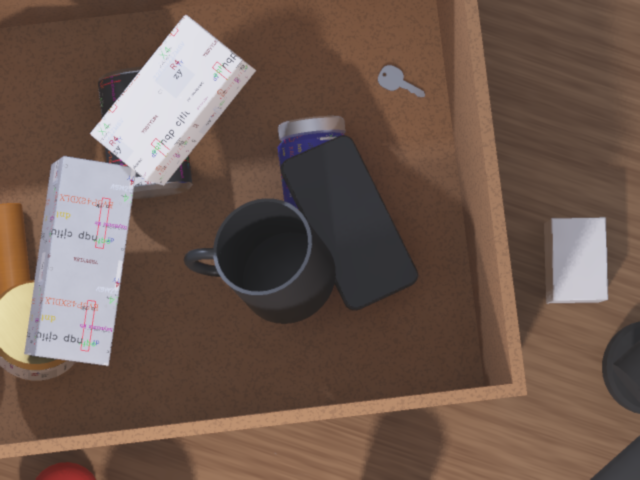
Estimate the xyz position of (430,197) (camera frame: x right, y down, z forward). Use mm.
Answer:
(102, -39, 1870)

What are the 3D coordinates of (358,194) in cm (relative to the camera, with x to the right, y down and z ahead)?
(3.4, -4.0, 179.9)

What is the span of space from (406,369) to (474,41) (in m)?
0.344

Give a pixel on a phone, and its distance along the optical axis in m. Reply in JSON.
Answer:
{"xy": [350, 221], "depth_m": 1.792}

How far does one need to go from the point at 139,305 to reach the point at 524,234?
359mm

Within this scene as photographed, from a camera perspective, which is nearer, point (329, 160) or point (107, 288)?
point (107, 288)

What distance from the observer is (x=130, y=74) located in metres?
1.798

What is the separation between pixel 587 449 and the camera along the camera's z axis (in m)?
1.858

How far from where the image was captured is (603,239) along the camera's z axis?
1.823 meters

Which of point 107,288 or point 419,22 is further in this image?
point 419,22

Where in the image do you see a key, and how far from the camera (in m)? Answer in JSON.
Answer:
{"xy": [396, 81], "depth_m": 1.875}

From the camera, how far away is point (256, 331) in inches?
73.09

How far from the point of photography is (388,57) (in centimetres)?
188.0

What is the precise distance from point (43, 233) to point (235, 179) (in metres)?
0.203

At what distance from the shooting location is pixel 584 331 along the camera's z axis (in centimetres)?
186.7

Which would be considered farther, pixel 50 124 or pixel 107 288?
pixel 50 124

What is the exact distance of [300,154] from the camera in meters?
1.799

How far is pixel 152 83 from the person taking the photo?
166.3 centimetres

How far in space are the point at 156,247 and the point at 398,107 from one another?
0.843ft
